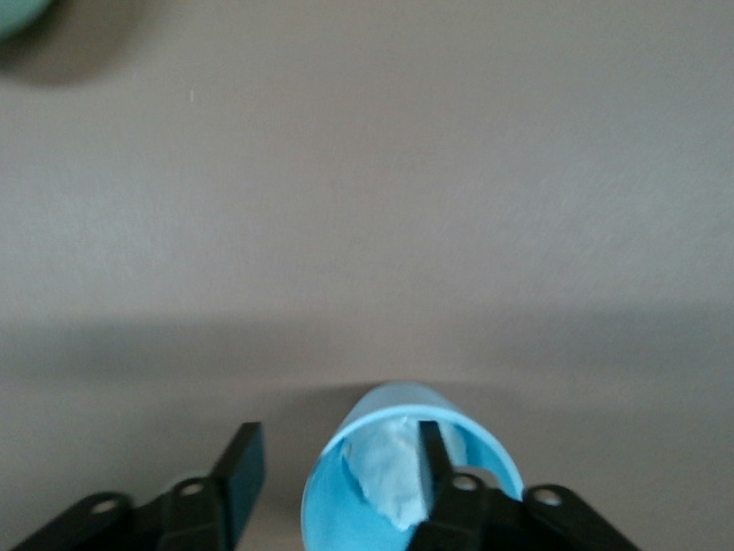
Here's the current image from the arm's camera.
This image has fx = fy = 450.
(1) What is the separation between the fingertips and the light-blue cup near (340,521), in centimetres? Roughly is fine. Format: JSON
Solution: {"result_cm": 5}
